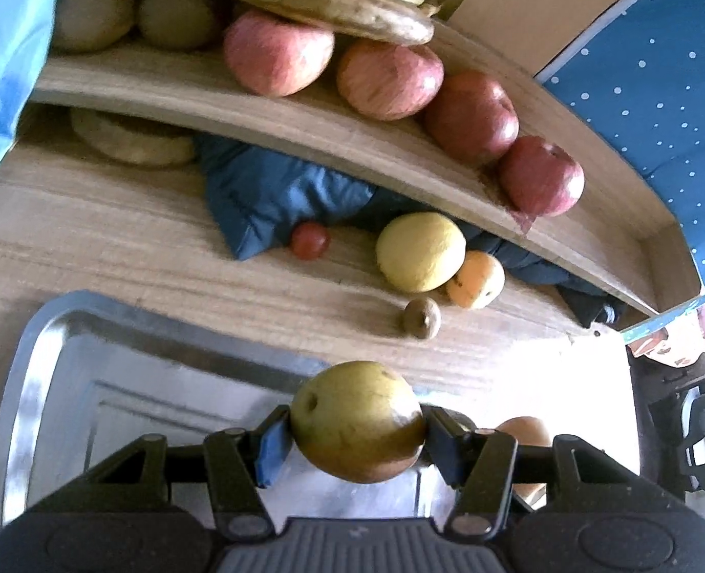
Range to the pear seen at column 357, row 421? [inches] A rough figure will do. 5 in.
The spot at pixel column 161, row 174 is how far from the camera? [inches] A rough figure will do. 9 in.
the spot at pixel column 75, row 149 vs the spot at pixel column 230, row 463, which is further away The spot at pixel column 75, row 149.
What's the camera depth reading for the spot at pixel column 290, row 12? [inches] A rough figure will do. 6 in.
